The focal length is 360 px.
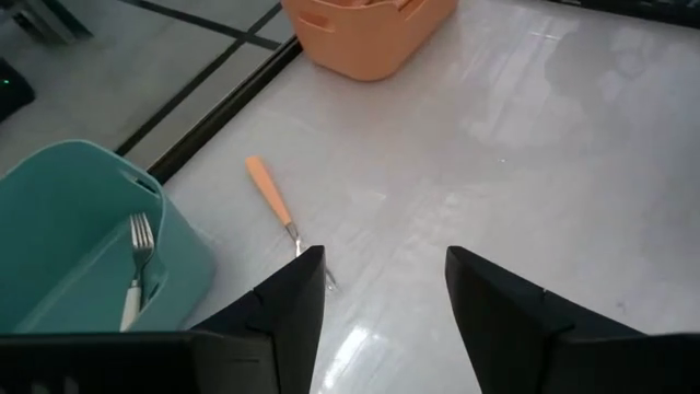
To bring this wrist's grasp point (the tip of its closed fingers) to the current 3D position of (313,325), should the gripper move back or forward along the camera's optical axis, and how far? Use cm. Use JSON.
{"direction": "back", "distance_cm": 2.2}

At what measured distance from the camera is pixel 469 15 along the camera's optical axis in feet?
1.793

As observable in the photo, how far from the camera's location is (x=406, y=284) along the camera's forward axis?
35.1cm

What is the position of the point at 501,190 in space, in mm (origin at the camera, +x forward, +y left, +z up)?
(382, -161, 11)

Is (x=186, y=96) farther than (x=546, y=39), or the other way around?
(x=186, y=96)

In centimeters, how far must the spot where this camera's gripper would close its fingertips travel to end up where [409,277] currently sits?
25.4

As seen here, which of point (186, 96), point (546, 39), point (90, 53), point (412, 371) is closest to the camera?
point (412, 371)

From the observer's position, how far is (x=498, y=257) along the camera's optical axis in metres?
0.348

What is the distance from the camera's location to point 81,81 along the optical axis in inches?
75.74

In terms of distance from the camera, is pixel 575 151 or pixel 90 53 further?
pixel 90 53

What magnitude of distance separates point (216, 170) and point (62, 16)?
2614mm

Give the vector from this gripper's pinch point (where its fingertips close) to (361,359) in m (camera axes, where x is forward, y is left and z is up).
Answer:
(0.212, 0.002, -0.126)

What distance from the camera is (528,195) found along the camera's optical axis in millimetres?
375

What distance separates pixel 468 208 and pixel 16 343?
37.7 cm

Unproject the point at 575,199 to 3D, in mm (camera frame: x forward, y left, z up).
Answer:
(363, -230, 1)

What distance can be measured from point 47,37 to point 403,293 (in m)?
3.035

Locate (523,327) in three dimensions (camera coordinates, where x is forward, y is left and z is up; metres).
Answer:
(0.066, -0.032, -0.024)

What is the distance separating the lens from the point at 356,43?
1.402 ft

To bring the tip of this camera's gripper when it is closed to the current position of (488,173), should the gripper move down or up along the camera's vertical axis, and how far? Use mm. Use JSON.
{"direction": "up", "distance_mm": 50}

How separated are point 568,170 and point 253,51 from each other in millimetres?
1747

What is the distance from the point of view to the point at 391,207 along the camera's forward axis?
0.394 m

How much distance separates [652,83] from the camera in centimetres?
42.1

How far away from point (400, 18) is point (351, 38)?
0.250ft

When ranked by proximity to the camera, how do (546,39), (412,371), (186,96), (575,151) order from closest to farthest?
1. (412,371)
2. (575,151)
3. (546,39)
4. (186,96)

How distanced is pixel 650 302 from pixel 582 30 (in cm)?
37.7

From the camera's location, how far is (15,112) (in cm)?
185.7

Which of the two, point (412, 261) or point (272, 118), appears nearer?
point (412, 261)
